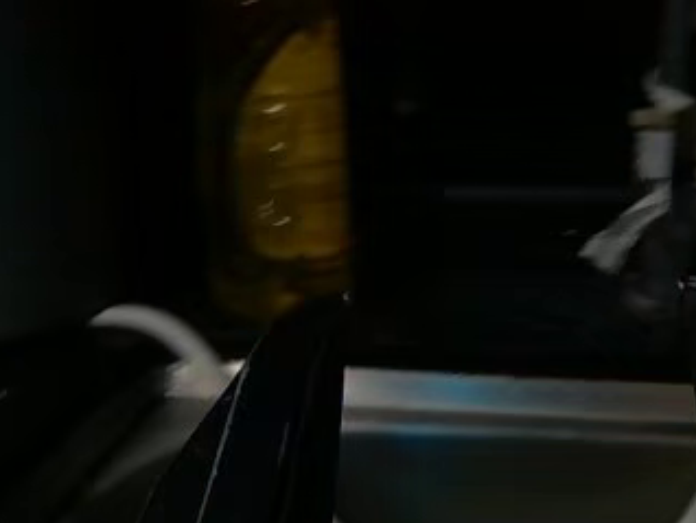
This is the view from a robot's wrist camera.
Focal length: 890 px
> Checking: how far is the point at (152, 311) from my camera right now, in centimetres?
Approx. 47.2cm
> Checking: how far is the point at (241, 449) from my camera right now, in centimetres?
Approx. 7.7cm
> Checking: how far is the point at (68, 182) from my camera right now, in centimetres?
Approx. 44.7cm
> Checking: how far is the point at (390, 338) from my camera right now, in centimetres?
Approx. 45.4cm
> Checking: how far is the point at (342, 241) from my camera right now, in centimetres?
Approx. 46.8cm
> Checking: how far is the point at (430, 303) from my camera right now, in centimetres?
Approx. 47.9cm
